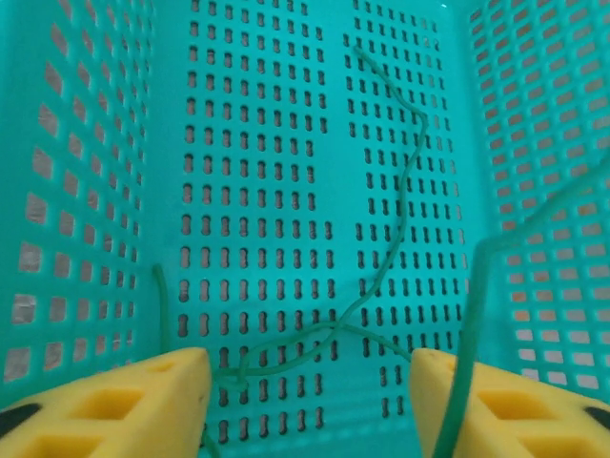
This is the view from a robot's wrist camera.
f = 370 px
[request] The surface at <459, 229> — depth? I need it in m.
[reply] 0.231 m
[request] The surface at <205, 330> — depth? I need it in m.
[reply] 0.167 m
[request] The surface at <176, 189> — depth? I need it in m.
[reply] 0.173 m
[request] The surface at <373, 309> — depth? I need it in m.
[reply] 0.196 m
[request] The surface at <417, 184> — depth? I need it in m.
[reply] 0.226 m
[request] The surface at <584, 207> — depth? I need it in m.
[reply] 0.199 m
